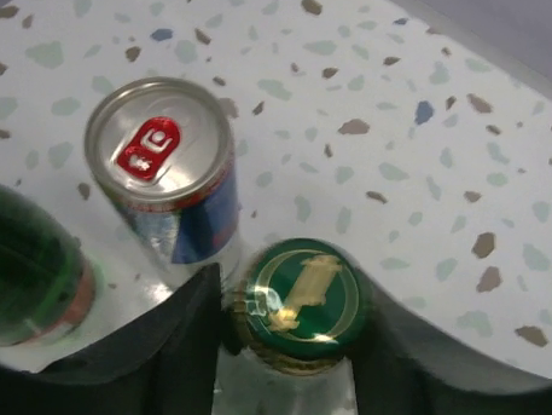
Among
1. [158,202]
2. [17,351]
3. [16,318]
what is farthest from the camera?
[17,351]

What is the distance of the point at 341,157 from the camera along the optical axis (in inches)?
12.66

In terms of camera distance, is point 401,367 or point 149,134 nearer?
point 401,367

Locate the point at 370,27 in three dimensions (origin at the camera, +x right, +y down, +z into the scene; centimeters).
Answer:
(7.3, -14.0, 37.0)

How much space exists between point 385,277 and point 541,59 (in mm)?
220

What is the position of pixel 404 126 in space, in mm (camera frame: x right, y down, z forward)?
(90, -57, 334)

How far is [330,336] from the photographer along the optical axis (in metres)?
0.10

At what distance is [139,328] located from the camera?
0.314ft

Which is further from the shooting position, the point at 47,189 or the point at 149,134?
the point at 47,189

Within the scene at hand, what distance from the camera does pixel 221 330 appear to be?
0.413 feet

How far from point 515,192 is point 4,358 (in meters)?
0.33

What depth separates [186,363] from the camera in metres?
0.09

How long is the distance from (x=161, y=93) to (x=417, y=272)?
0.19 m

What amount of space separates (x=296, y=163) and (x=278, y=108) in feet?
0.15

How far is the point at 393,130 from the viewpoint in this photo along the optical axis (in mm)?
332

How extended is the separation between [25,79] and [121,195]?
23.1cm

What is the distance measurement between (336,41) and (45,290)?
0.876 ft

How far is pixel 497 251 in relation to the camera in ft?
0.98

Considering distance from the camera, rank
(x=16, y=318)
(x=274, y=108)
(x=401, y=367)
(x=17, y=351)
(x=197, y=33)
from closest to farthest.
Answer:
(x=401, y=367) < (x=16, y=318) < (x=17, y=351) < (x=274, y=108) < (x=197, y=33)

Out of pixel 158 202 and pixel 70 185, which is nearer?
pixel 158 202

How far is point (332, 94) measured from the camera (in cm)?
34.2

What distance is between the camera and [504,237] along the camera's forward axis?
303 millimetres

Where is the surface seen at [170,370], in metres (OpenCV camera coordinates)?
(-0.017, 0.026, 0.076)
